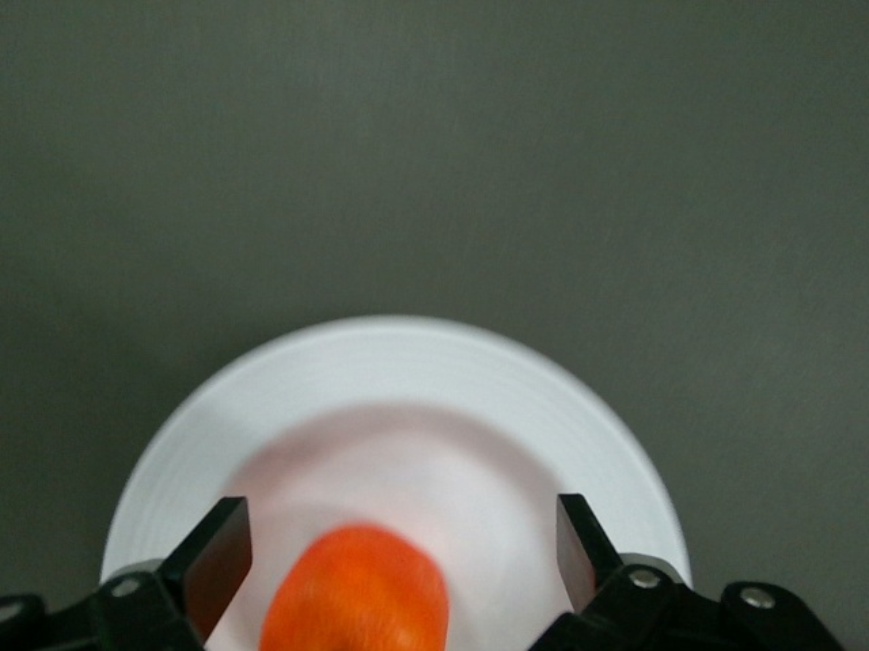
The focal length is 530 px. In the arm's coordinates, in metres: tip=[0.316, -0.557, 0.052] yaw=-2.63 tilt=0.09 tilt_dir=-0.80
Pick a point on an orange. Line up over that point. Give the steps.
Orange: pixel (356, 592)
Going straight down, the gripper lands at: (416, 481)
Offset right in the picture ≈ -0.017 m
Offset up in the picture ≈ -0.022 m
Picture right, in the arm's axes = (cos(yaw), sin(yaw)) = (cos(-2.63), sin(-2.63)) = (-0.872, -0.490)
Picture up, in the arm's axes = (-sin(yaw), cos(yaw)) = (0.490, -0.872)
Move = offset right × picture right + offset up × picture up = -0.017 × (-0.872, -0.490) + (-0.022) × (0.490, -0.872) = (0.004, 0.028) m
Target = tip + move = (0.316, -0.557) + (0.004, 0.028) = (0.320, -0.529) m
Length of the move = √(0.004² + 0.028²) = 0.028 m
Already lined up (within 0.02 m)? 0.028 ≥ 0.02, so no
